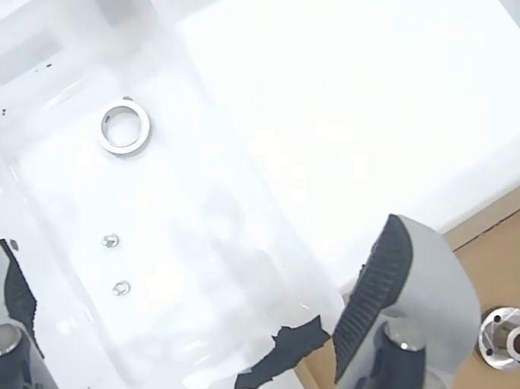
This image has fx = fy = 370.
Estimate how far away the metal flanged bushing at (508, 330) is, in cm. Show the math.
Actual size ≈ 5.4 cm
Edge pixels: (508, 307), (508, 370)
Apparent size = 370 - 307 = 63 px
Depth = focal length * actual size / apparent size = 370 * 5.4 / 63 = 31.7 cm
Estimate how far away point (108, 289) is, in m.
0.335
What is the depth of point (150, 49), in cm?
35.0
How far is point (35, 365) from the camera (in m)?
0.080
